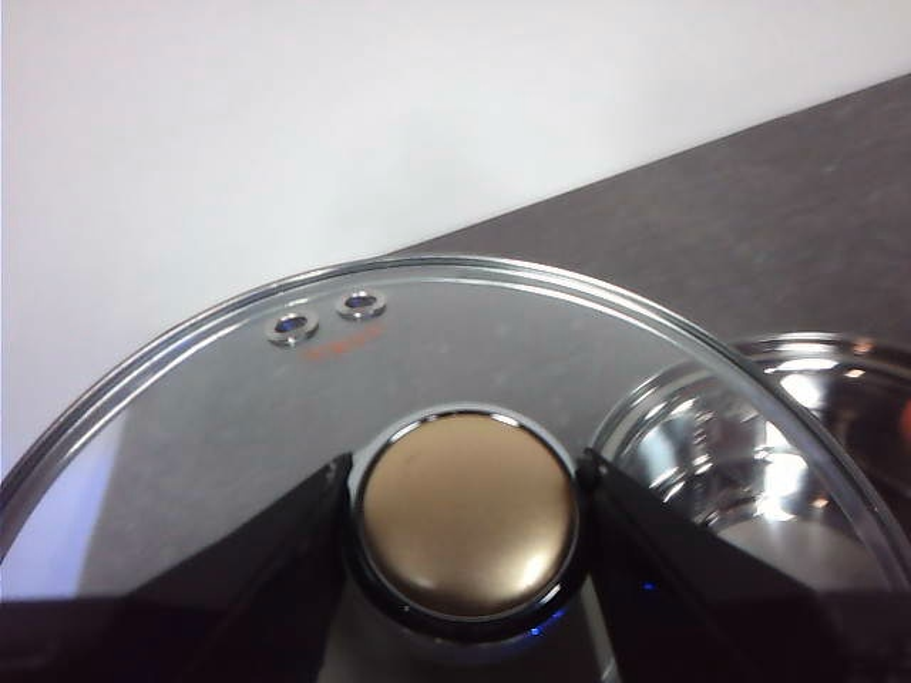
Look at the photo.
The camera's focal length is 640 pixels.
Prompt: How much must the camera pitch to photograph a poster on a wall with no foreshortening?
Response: 41 degrees

